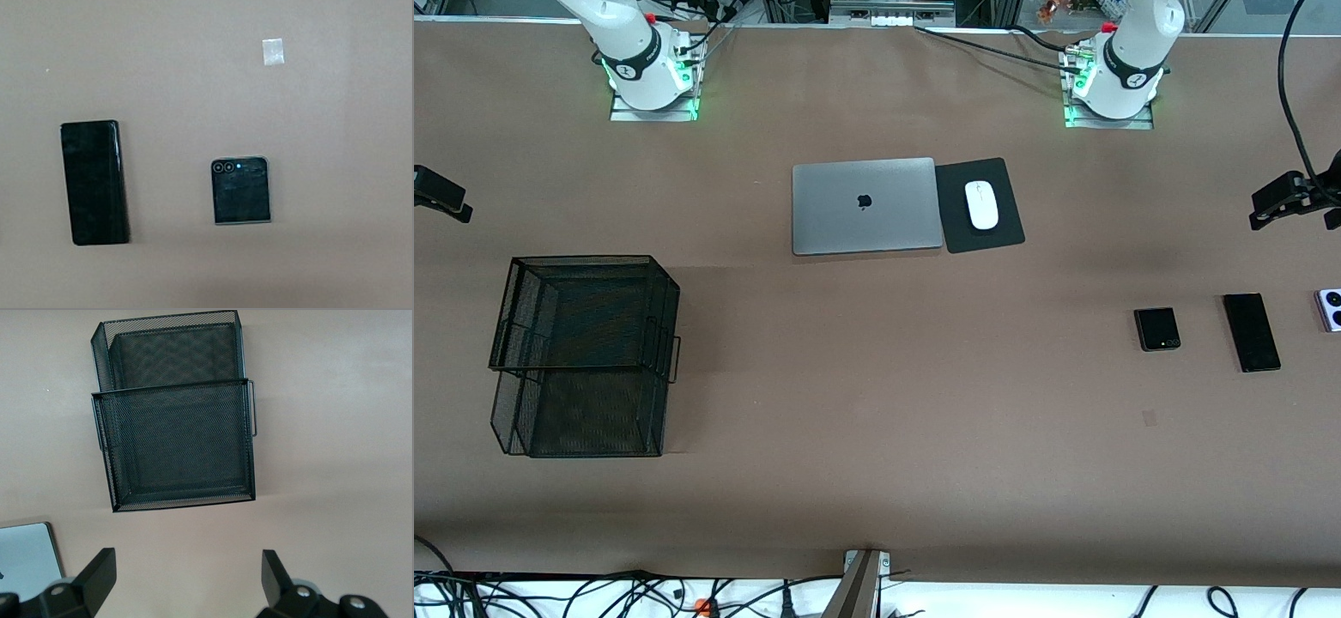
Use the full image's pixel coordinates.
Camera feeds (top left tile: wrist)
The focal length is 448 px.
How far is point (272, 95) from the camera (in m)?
0.550
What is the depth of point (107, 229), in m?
0.573
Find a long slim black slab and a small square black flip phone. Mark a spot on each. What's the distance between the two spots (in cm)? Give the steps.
Long slim black slab: pixel (95, 182), depth ~ 56.4 cm
Small square black flip phone: pixel (240, 191), depth ~ 56.5 cm
Gap across the image ~ 18.4 cm
Depth gap = 56.5 - 56.4 = 0.1 cm
Straight-line distance = sqrt(gap across the image**2 + depth gap**2) = sqrt(18.4**2 + 0.1**2) = 18.4 cm
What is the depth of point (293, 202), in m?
0.572
